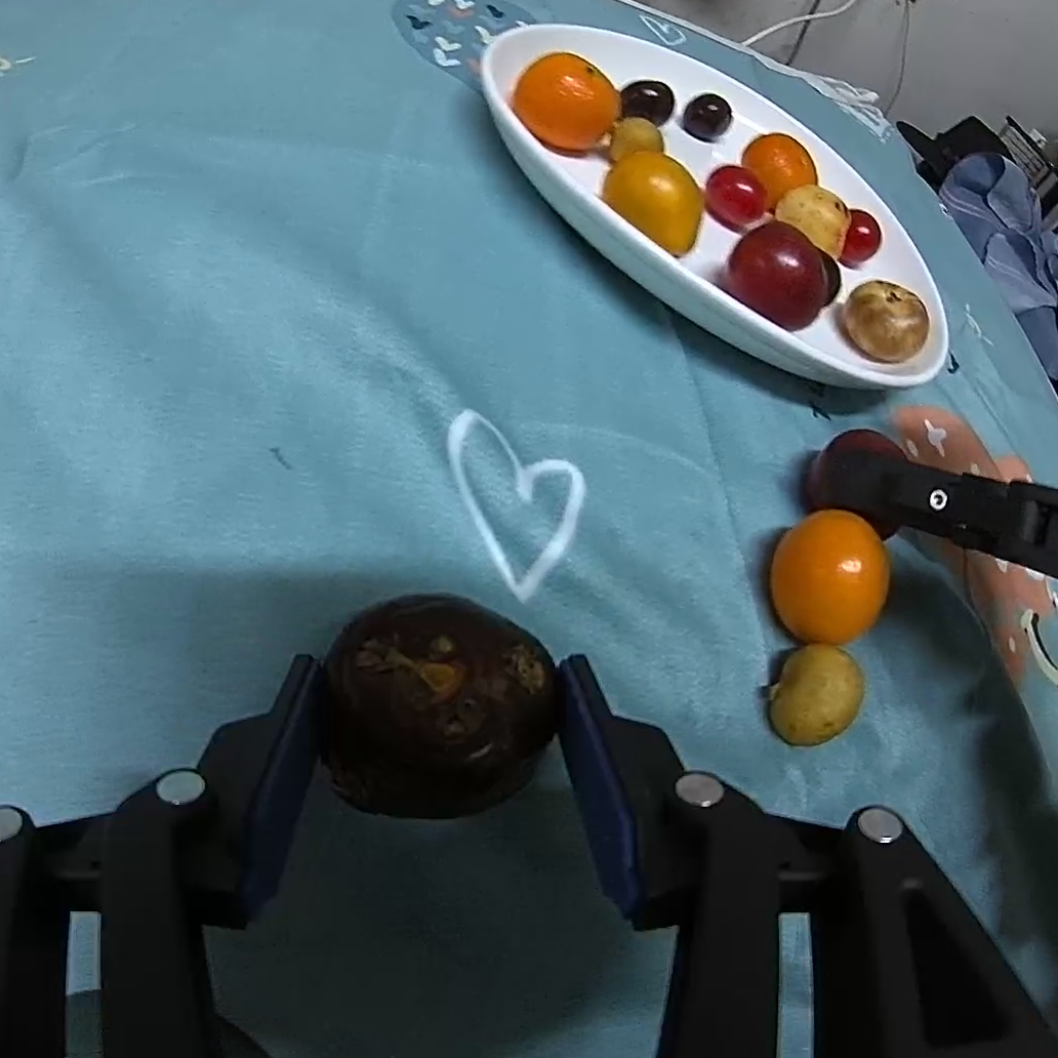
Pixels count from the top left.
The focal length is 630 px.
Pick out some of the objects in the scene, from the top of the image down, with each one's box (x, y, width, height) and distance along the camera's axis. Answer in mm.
1. white oval plate: [482, 25, 466, 364], 174 mm
2. orange fruit: [511, 52, 109, 102], 211 mm
3. dark purple grape: [620, 80, 56, 46], 249 mm
4. dark purple grape: [681, 93, 53, 50], 272 mm
5. yellow round fruit: [606, 117, 58, 46], 224 mm
6. orange fruit: [741, 133, 77, 79], 242 mm
7. orange fruit: [601, 151, 102, 105], 188 mm
8. red cherry: [704, 165, 64, 67], 231 mm
9. yellow round fruit: [774, 185, 76, 73], 227 mm
10. red cherry: [841, 209, 43, 59], 248 mm
11. red cherry: [723, 221, 106, 110], 184 mm
12. orange fruit: [769, 510, 121, 135], 144 mm
13. yellow round fruit: [769, 645, 95, 101], 138 mm

